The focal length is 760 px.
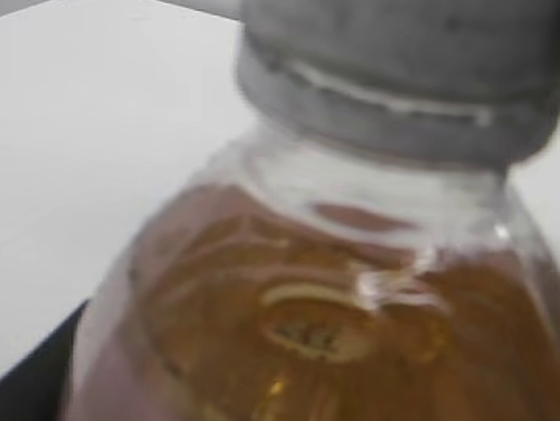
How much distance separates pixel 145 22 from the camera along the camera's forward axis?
62.7cm

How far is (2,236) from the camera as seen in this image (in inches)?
14.08

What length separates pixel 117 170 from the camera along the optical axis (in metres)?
0.418

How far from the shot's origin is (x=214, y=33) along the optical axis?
620 mm

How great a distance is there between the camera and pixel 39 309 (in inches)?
12.56

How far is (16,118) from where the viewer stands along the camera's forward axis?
17.96 inches

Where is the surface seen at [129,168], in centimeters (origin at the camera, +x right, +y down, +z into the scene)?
(-8.3, -2.3, 42.1)

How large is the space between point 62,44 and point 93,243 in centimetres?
25.6

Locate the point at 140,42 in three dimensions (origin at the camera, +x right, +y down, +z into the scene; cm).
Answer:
(-10.8, -13.0, 58.4)

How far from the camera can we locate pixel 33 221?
37.0cm

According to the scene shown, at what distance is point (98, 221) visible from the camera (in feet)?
1.232
